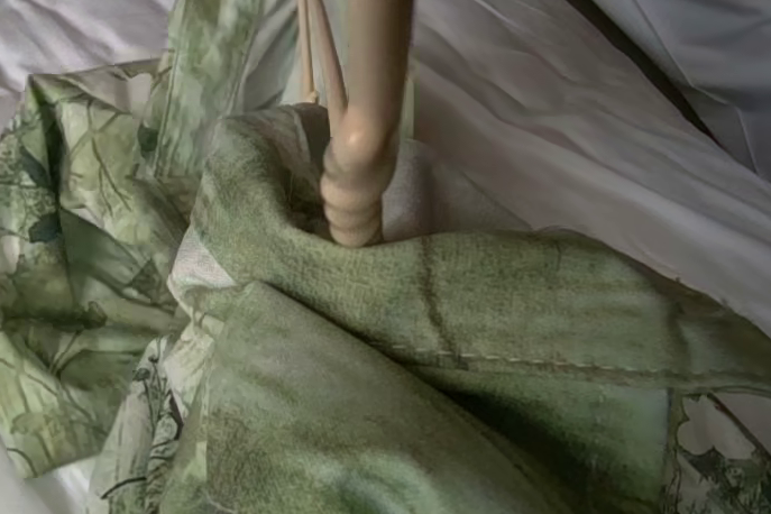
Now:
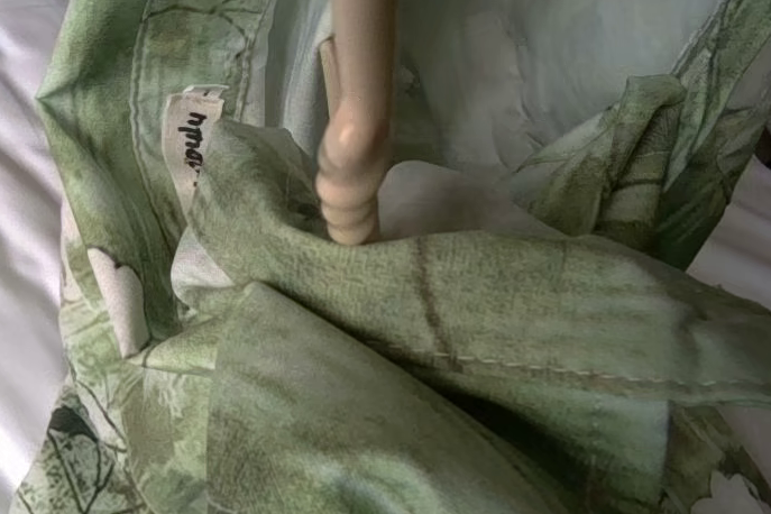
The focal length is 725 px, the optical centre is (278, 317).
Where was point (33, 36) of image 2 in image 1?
[137, 37]
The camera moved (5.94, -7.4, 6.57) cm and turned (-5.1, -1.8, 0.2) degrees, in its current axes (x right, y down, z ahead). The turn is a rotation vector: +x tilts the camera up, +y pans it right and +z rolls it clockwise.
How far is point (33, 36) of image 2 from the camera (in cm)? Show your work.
In image 1: (137, 37)
Lens distortion: small
Without the rotation = (137, 37) rotated by (5.1, 1.8, -0.2) degrees = (154, -38)
Disparity in x = 154 − 33 = 121 px
Pixels from centre = 154 − 278 = -124 px
Depth = (focal length × move right − pixels from centre × move ahead) / disparity = (725 × 5.94 − (-124) × 6.57) / 121 = (4306.5 − (-814.68)) / 121 = 5121.18 / 121 = 42.3 cm
